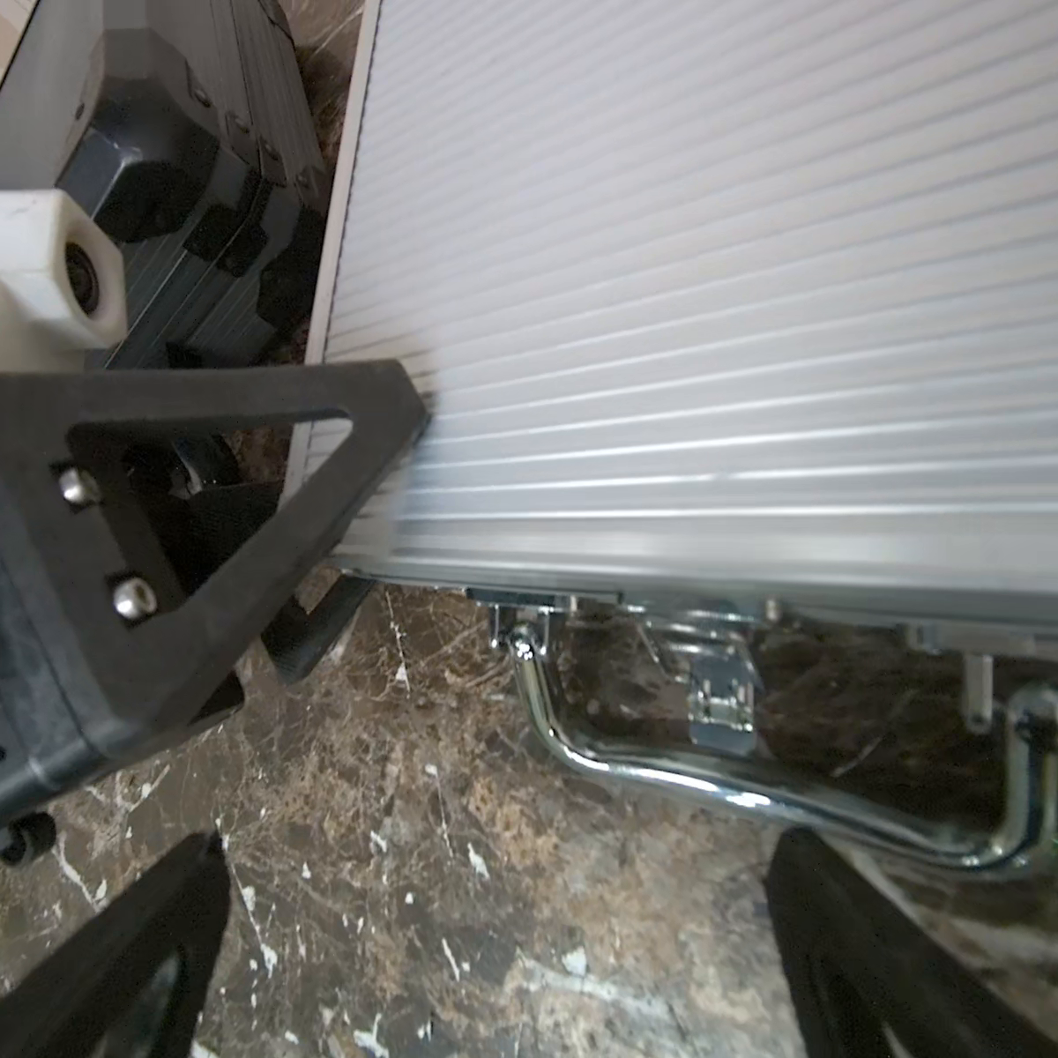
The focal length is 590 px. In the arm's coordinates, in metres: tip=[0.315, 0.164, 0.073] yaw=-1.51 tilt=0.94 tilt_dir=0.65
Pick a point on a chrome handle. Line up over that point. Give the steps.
Chrome handle: at (733, 784)
Spot straight below the gripper: (659, 810)
Error right in the picture ~ 0.020 m
Error up in the picture ~ 0.008 m
Picture right, in the arm's axes = (cos(yaw), sin(yaw)) = (cos(-1.51), sin(-1.51)) = (0.061, -0.998)
Picture up, in the arm's axes = (-sin(yaw), cos(yaw)) = (0.998, 0.061)
Move = error right * picture right + error up * picture up = 0.020 * (0.061, -0.998) + 0.008 * (0.998, 0.061) = (0.009, -0.019) m
Goal = tip + move = (0.315, 0.164) + (0.009, -0.019) = (0.324, 0.145) m
Distance to move = sqrt(0.009**2 + (-0.019)**2) = 0.021 m
Lined up already (within 0.02 m)? 0.021 >= 0.02, so no
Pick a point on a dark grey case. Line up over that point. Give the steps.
Dark grey case: at (151, 112)
Spot straight below the gripper: (659, 810)
Error right in the picture ~ -0.126 m
Error up in the picture ~ 0.202 m
Picture right, in the arm's axes = (cos(yaw), sin(yaw)) = (cos(-1.51), sin(-1.51)) = (0.061, -0.998)
Picture up, in the arm's axes = (-sin(yaw), cos(yaw)) = (0.998, 0.061)
Move = error right * picture right + error up * picture up = -0.126 * (0.061, -0.998) + 0.202 * (0.998, 0.061) = (0.194, 0.138) m
Goal = tip + move = (0.315, 0.164) + (0.194, 0.138) = (0.509, 0.302) m
Distance to move = sqrt(0.194**2 + 0.138**2) = 0.238 m
Lined up already (within 0.02 m)? 0.238 >= 0.02, so no
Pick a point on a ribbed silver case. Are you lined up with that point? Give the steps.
Ribbed silver case: at (850, 302)
Spot straight below the gripper: (659, 810)
Error right in the picture ~ 0.059 m
Error up in the picture ~ 0.075 m
Picture right, in the arm's axes = (cos(yaw), sin(yaw)) = (cos(-1.51), sin(-1.51)) = (0.061, -0.998)
Picture up, in the arm's axes = (-sin(yaw), cos(yaw)) = (0.998, 0.061)
Move = error right * picture right + error up * picture up = 0.059 * (0.061, -0.998) + 0.075 * (0.998, 0.061) = (0.078, -0.054) m
Goal = tip + move = (0.315, 0.164) + (0.078, -0.054) = (0.393, 0.110) m
Distance to move = sqrt(0.078**2 + (-0.054)**2) = 0.095 m
Lined up (within 0.02 m)? 0.095 >= 0.02, so no
